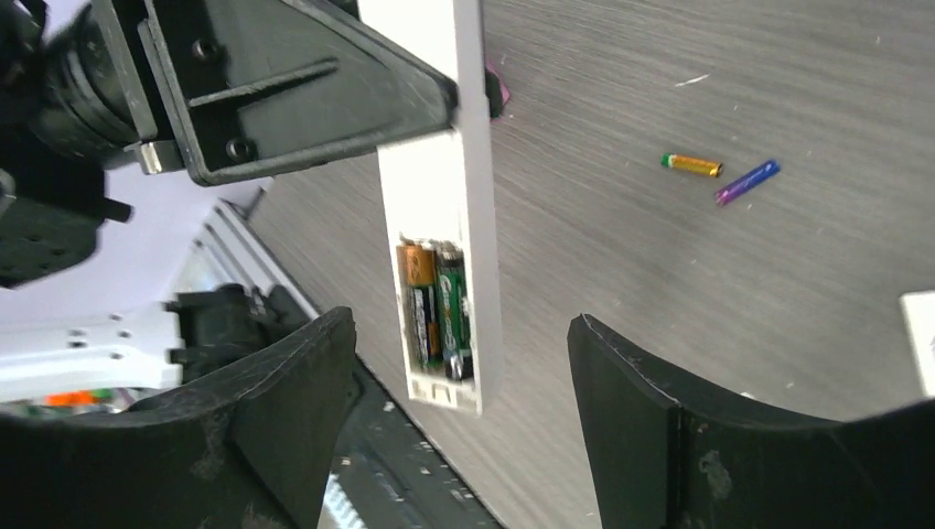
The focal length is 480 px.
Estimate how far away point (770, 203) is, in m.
0.33
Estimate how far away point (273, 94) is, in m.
0.14
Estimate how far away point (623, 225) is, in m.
0.38
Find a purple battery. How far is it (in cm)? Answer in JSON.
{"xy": [767, 170], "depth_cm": 32.4}
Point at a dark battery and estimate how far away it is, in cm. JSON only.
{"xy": [417, 258], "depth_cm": 14.8}
